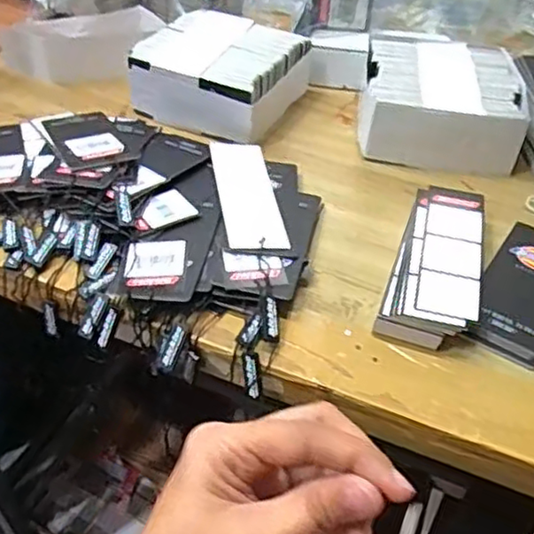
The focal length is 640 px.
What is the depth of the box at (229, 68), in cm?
52.9
